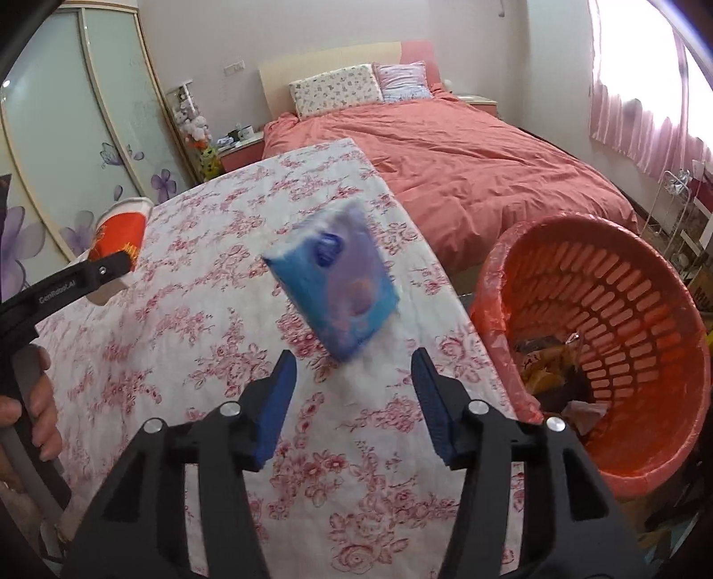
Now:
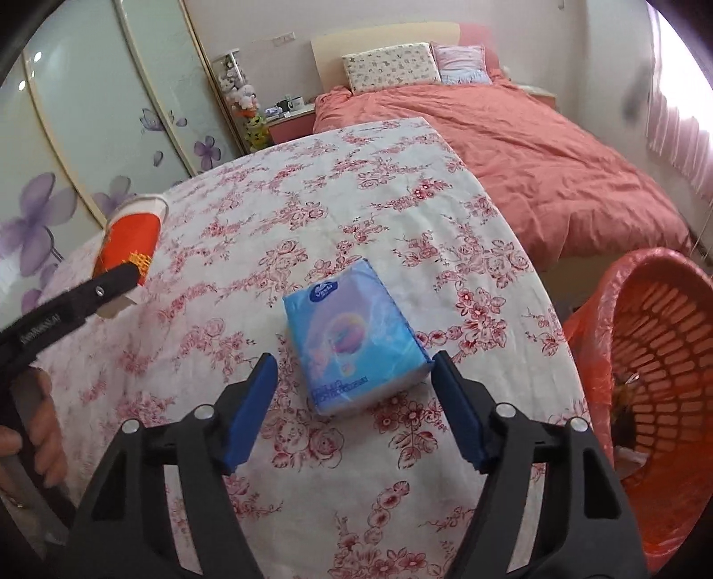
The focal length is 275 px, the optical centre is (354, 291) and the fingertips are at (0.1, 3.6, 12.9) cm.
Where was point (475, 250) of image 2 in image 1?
[374, 233]
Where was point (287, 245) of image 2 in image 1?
[235, 248]
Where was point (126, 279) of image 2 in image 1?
[121, 265]
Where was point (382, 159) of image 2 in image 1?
[310, 177]
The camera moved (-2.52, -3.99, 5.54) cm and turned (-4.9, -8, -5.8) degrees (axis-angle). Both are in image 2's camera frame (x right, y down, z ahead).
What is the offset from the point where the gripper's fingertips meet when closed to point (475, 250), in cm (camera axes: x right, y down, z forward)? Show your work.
Match in image 1: (374, 233)
Lens distortion: too large to triangulate
Depth ≈ 16.9 cm
Right of the camera ≈ 8.0 cm
Down from the camera ≈ -2.7 cm
From the fingertips = (right, down, depth) - fingertips = (8.0, -2.7, 16.9) - (0.1, 3.6, 12.9) = (7.9, -6.3, 4.0) cm
Is that point where the fingertips would close? no
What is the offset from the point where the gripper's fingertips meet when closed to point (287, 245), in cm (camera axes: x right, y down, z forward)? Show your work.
Match in image 1: (235, 248)
Lens distortion: too large to triangulate
Depth ≈ 21.2 cm
Right of the camera ≈ -5.4 cm
Down from the camera ≈ -3.6 cm
From the fingertips = (right, down, depth) - fingertips = (-5.4, -3.6, 21.2) - (0.1, 3.6, 12.9) = (-5.5, -7.2, 8.3) cm
Is that point where the fingertips would close? no
